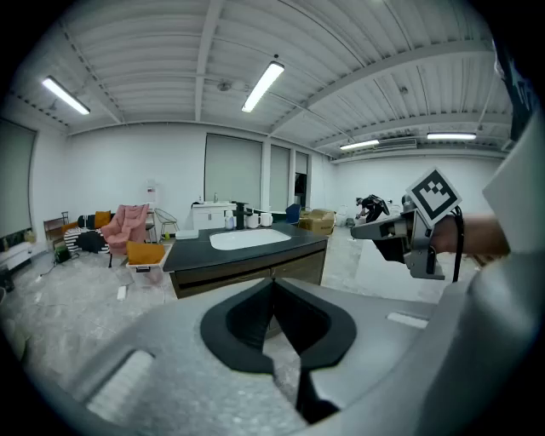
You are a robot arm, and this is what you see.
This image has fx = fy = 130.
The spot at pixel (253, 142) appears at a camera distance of 343 cm.
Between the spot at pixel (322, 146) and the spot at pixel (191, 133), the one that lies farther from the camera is the spot at pixel (322, 146).
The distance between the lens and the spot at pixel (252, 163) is 352 cm.
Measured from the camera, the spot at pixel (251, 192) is 364 cm away.
